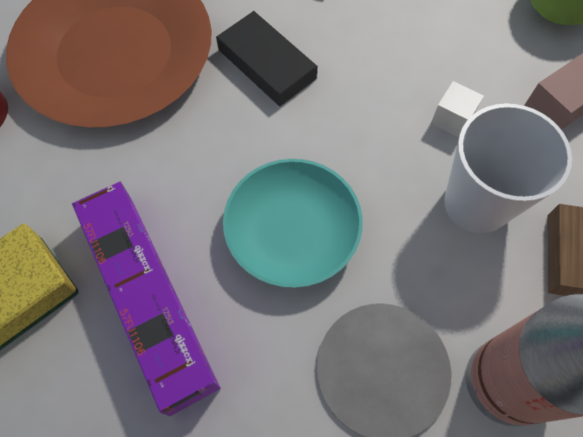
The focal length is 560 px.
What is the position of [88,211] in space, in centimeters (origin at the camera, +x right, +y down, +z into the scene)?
(-16.0, -0.5, 44.3)

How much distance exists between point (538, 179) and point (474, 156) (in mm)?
54

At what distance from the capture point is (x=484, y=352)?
1.296 feet

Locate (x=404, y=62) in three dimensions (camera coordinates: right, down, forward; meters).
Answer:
(0.109, -0.150, 0.544)

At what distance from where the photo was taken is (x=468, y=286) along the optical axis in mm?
455

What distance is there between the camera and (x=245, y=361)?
43.2cm

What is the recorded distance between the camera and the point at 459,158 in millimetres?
404

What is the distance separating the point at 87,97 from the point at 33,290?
0.20m

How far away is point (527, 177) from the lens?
1.480 feet

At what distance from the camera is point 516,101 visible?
0.53 m

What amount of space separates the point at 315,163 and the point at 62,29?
295mm

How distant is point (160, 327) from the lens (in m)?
0.41

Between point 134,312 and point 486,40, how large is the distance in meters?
0.42

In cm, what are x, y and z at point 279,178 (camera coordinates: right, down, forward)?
(-1.0, -3.4, 48.2)

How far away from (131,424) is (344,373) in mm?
162

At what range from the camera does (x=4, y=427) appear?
0.41 m

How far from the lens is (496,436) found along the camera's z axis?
1.348 ft

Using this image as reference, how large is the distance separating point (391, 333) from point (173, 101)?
27.6 centimetres
